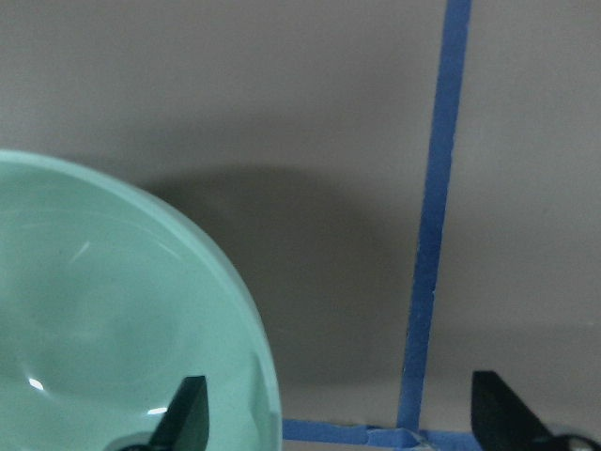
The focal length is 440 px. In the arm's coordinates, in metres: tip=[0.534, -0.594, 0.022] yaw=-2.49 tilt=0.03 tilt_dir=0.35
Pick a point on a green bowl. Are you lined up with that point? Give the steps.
Green bowl: pixel (124, 303)
Where the gripper would land: (333, 351)
Gap right in the picture ≈ -0.087 m
Gap up in the picture ≈ 0.025 m
Picture right, in the arm's axes = (cos(yaw), sin(yaw)) = (cos(-2.49), sin(-2.49)) = (-0.795, -0.606)
Picture up, in the arm's axes = (-sin(yaw), cos(yaw)) = (0.606, -0.795)
Move = gap right * picture right + gap up * picture up = -0.087 * (-0.795, -0.606) + 0.025 * (0.606, -0.795) = (0.084, 0.033) m
New position = tip + move = (0.534, -0.594) + (0.084, 0.033) = (0.618, -0.561) m
Distance to move = sqrt(0.084^2 + 0.033^2) = 0.090 m
Lined up (within 0.02 m)? 0.090 >= 0.02, so no
